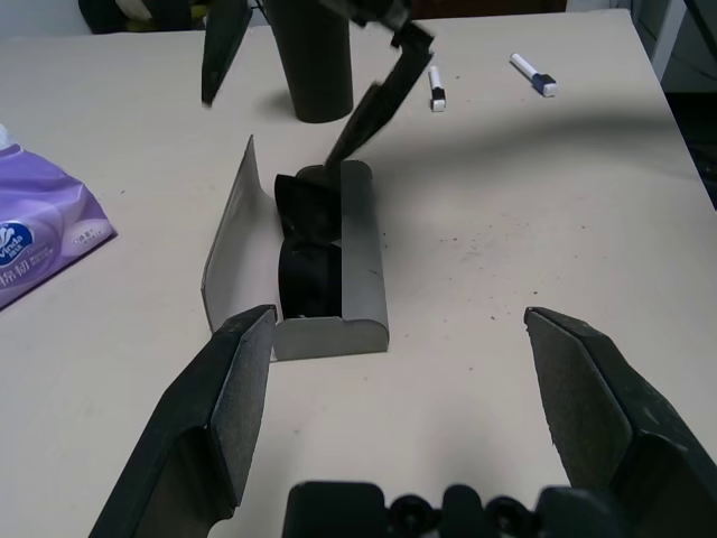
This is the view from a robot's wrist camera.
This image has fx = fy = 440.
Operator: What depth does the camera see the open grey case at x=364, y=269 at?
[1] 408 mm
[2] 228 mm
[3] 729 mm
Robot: 2
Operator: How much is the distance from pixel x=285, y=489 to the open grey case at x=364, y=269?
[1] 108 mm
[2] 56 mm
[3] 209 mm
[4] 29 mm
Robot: 1
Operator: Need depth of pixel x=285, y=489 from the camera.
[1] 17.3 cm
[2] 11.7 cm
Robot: 1
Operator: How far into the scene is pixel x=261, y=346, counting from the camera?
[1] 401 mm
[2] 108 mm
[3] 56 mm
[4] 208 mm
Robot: 2
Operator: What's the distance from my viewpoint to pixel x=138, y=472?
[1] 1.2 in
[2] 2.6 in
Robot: 2
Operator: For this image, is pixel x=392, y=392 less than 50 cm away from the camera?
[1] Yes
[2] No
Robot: 1
